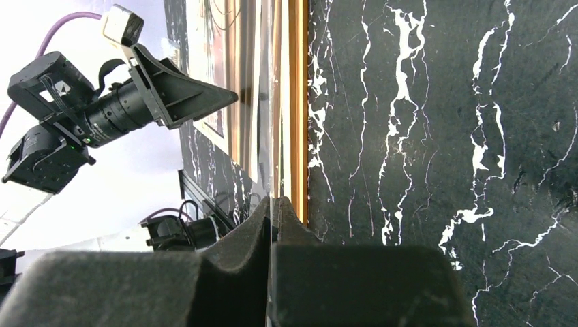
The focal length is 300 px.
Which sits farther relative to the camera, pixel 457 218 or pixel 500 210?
pixel 457 218

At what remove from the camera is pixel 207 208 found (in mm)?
702

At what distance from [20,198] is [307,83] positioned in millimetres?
389

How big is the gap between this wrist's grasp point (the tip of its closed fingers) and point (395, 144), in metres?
0.126

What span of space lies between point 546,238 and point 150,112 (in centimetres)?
37.1

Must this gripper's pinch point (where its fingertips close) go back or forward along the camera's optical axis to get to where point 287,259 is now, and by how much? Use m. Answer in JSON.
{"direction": "back", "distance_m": 0.116}

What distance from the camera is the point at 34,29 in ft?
2.063

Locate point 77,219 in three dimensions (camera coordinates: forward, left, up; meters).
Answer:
(0.770, 0.558, -0.138)

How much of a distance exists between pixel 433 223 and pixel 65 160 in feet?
1.371

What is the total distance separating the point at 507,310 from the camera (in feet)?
0.597

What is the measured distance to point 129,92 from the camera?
1.144 ft

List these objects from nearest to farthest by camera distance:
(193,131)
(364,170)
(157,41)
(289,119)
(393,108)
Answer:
(393,108) → (364,170) → (289,119) → (193,131) → (157,41)

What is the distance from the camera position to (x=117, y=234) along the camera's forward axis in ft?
1.807

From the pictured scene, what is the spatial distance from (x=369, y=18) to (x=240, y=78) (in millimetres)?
239

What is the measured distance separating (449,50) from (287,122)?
0.563 feet

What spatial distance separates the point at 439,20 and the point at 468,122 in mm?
67

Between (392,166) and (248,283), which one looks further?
(392,166)

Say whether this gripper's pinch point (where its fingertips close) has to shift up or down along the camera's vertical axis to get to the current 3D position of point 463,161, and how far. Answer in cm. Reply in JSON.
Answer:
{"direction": "up", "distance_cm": 2.1}

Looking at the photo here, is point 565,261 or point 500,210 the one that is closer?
point 565,261

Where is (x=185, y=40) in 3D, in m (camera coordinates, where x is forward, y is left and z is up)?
(0.626, 0.223, 0.269)

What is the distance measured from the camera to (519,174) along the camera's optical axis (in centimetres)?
16.4

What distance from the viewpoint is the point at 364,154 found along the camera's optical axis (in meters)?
0.259

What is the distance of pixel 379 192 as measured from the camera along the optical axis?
252 millimetres

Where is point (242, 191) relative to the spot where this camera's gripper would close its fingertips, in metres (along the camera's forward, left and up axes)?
(0.362, 0.074, -0.025)

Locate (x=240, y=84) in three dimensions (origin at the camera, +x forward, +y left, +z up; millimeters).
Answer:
(431, 72, 119)

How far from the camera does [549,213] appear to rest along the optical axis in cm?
15.5

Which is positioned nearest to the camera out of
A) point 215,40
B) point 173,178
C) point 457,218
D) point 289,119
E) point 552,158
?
point 552,158
